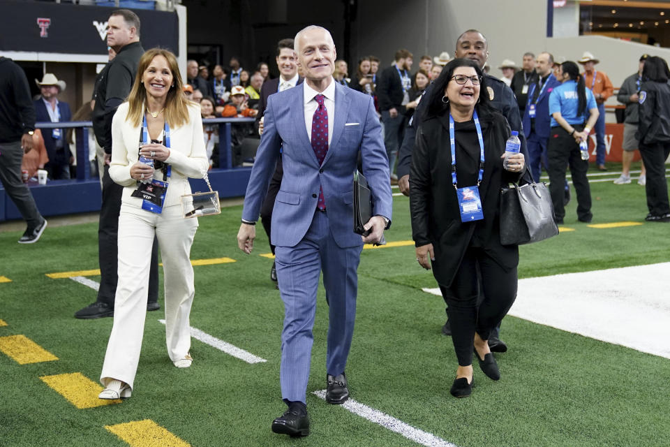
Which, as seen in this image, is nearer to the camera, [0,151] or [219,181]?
[0,151]

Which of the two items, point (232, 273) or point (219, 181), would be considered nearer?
point (232, 273)

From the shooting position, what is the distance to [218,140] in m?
13.2

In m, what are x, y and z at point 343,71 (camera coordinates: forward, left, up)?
(17.84, -0.16, 2.98)

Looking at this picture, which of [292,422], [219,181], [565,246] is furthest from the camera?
[219,181]

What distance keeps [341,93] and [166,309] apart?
1863mm

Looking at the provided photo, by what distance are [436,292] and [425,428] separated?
10.4ft

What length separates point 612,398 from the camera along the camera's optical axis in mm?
4871

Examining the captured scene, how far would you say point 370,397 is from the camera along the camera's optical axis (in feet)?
16.1

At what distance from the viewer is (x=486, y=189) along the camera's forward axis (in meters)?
4.84

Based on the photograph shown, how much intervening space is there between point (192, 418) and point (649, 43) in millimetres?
22823

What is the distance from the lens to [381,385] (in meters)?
5.11

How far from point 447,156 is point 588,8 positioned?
2182 centimetres

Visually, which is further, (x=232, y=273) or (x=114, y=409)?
(x=232, y=273)

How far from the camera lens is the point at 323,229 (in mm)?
4496

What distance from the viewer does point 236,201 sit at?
13258mm

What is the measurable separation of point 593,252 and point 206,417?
5993 mm

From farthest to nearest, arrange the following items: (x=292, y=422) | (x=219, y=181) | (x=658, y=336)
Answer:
(x=219, y=181)
(x=658, y=336)
(x=292, y=422)

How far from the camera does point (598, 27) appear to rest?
973 inches

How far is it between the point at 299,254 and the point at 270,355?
4.62 feet

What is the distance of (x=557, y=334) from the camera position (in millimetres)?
6207

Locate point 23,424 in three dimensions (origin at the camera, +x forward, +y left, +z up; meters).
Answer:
(4.48, 1.54, -0.99)

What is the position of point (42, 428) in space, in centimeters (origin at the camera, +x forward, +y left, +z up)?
(443, 142, -100)
